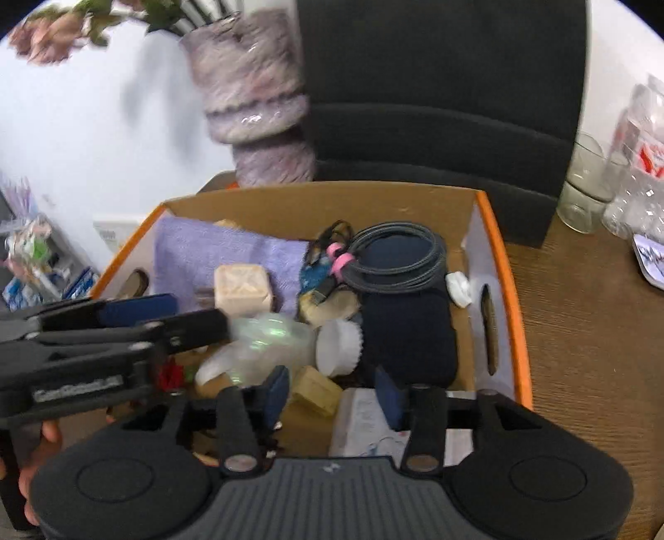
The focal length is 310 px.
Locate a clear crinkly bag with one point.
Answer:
(265, 344)

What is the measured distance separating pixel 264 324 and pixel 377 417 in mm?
89

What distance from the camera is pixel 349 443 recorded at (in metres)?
0.145

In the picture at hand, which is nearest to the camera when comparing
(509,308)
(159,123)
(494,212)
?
(509,308)

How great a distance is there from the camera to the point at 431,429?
69mm

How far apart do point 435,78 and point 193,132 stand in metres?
0.431

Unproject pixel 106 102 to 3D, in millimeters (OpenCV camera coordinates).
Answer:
(-487, -421, 422)

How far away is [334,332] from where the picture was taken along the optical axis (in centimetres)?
20.0

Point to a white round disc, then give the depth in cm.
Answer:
[338, 347], 19.4 cm

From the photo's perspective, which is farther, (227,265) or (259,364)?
(227,265)

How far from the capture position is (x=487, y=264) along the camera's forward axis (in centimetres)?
19.4

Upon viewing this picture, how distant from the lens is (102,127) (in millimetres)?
484

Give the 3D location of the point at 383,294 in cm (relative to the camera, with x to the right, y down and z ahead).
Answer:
(3.5, -0.3, 21.5)

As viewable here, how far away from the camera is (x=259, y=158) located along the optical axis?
0.326 meters

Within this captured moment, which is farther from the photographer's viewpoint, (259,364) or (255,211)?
(255,211)

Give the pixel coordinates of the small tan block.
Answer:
[315, 391]

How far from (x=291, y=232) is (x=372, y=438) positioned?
20.9 centimetres

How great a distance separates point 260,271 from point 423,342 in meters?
0.136

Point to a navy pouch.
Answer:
[407,337]

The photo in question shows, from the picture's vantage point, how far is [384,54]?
0.644 ft

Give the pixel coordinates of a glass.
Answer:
(585, 191)

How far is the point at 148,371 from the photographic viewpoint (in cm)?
9.6
